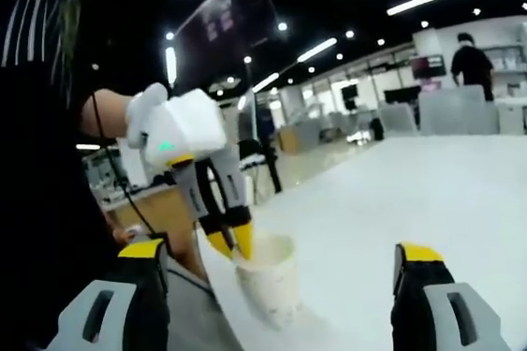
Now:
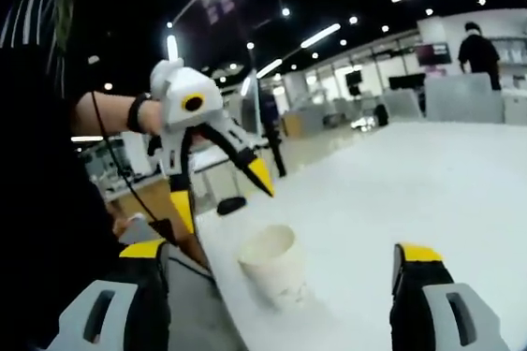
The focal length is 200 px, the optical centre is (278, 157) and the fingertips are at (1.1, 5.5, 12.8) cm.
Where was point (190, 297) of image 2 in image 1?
[189, 308]
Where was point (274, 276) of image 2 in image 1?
[273, 285]
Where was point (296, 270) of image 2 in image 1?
[295, 280]
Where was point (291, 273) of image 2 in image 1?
[290, 283]
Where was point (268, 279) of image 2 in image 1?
[267, 288]
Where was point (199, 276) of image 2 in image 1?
[198, 288]
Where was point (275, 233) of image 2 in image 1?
[275, 241]
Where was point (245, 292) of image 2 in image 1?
[244, 302]
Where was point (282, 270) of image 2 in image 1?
[281, 278]
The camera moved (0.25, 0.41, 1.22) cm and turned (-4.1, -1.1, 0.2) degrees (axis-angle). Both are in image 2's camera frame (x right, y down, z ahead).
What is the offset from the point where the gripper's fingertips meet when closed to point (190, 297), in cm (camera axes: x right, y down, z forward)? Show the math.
In image 1: (189, 308)
Lens distortion: too large to triangulate
Depth: about 21.9 cm
Right of the camera: about -12.9 cm
Down from the camera: about 20.5 cm
From the fingertips = (right, down, depth) - fingertips = (-12.9, 20.5, 21.9) - (1.1, 5.5, 12.8) = (-14.0, 15.0, 9.1) cm
Would closing now pinch that exact spot? no
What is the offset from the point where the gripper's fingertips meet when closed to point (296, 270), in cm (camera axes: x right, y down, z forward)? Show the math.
In image 1: (295, 280)
Lens distortion: too large to triangulate
Depth: about 19.0 cm
Right of the camera: about 1.9 cm
Down from the camera: about 12.1 cm
From the fingertips = (right, down, depth) - fingertips = (1.9, 12.1, 19.0) - (1.1, 5.5, 12.8) = (0.8, 6.6, 6.2) cm
Would closing now pinch that exact spot? no
